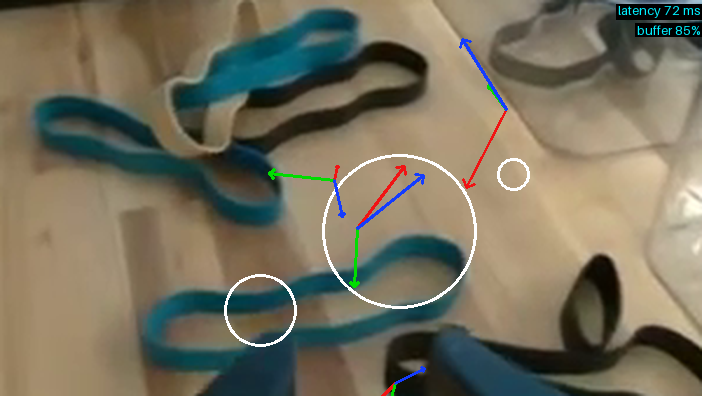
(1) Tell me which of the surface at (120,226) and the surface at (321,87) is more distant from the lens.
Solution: The surface at (321,87)
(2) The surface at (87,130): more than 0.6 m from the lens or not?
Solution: No
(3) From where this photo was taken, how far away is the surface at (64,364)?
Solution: About 0.320 m
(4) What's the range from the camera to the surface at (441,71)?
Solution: About 0.506 m
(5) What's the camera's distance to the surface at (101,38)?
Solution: About 0.506 m
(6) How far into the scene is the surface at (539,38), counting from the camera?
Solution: About 0.479 m
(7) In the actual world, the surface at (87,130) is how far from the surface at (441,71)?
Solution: About 0.227 m
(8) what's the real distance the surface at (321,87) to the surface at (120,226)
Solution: About 0.163 m
